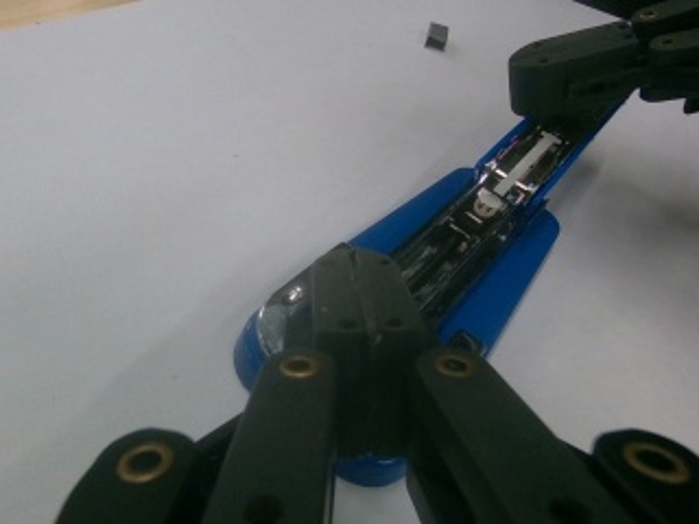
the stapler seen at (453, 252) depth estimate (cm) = 14.3
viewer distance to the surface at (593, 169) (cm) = 25.1
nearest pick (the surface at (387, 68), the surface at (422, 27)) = surface at (387, 68)
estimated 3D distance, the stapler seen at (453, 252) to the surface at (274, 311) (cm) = 5.6
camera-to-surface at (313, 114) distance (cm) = 22.9
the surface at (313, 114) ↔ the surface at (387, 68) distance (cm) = 7.5
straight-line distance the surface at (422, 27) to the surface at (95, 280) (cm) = 28.8
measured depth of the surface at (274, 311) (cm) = 12.2
